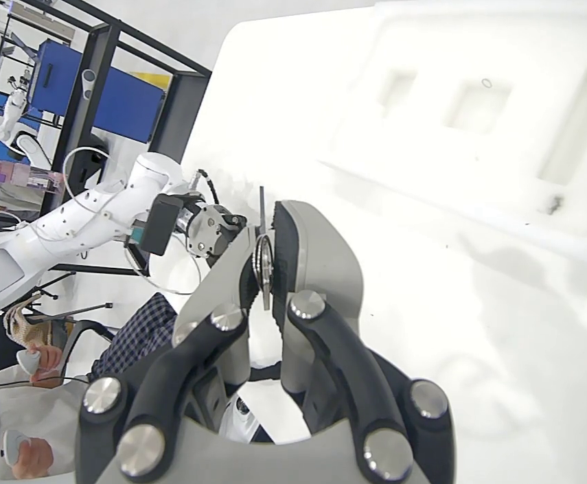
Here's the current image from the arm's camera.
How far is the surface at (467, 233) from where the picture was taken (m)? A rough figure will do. 0.33 metres
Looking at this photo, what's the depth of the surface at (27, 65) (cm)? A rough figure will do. 300 centimetres
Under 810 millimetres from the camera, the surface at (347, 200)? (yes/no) yes
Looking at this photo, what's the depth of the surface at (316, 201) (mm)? 462 millimetres
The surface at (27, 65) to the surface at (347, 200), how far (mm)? 4166 millimetres
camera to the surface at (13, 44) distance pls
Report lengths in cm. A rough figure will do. 318 centimetres
